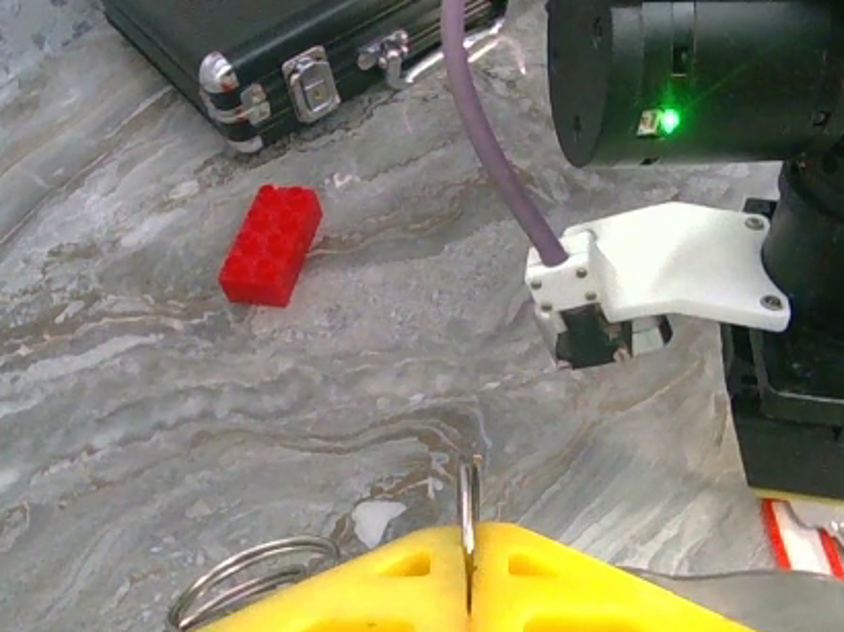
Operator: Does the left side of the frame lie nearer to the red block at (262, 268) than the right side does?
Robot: Yes
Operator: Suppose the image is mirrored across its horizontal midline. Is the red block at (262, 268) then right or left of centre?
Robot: Left
